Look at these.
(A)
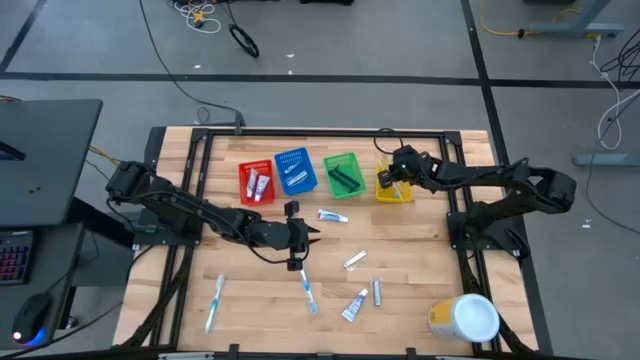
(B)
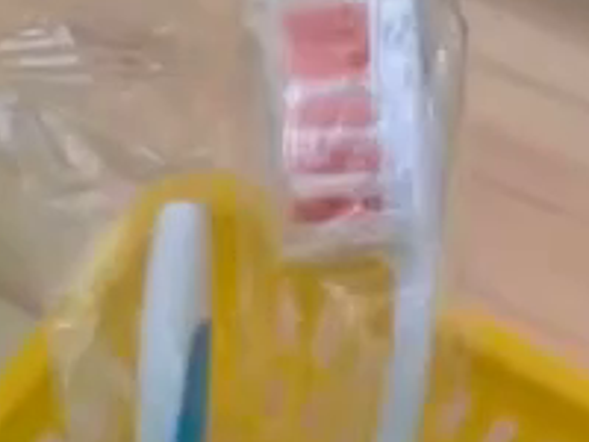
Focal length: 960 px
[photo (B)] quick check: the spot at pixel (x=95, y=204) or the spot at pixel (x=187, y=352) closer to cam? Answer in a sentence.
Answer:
The spot at pixel (x=187, y=352) is closer.
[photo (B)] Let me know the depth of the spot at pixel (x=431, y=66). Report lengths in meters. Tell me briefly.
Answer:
0.121 metres, roughly.
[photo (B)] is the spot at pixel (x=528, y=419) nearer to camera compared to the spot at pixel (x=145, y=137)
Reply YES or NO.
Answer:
YES.
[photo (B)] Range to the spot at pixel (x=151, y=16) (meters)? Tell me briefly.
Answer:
Depth: 0.223 metres.
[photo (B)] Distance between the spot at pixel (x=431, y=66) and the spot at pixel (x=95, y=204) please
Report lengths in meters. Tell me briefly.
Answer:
Estimated: 0.097 metres.
